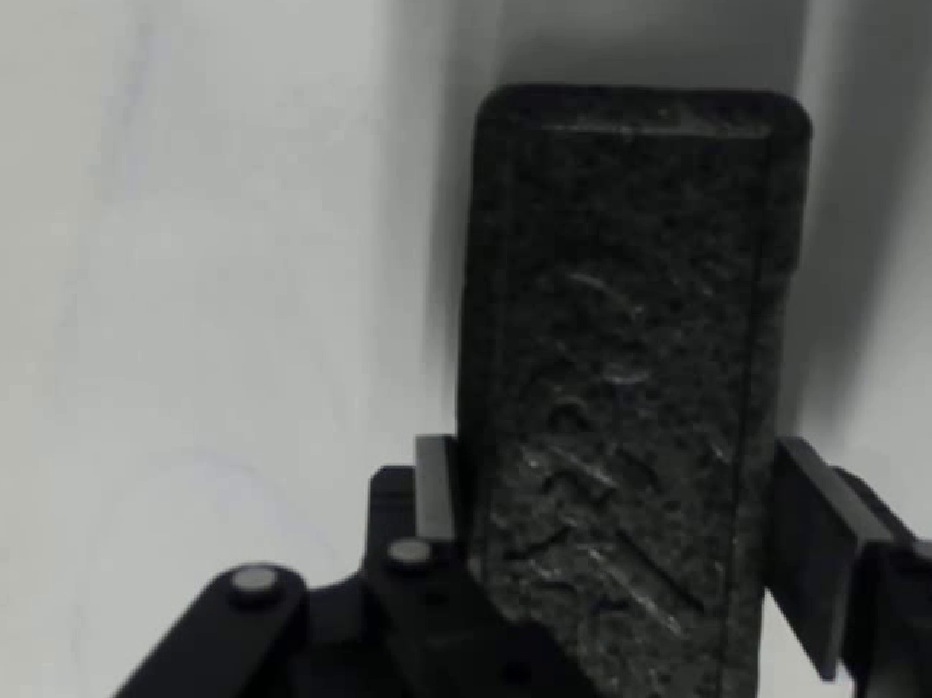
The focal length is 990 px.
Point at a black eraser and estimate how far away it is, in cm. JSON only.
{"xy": [631, 287], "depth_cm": 15.2}
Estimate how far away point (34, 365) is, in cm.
19.8
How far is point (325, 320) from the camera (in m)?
0.186
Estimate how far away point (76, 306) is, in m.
0.194
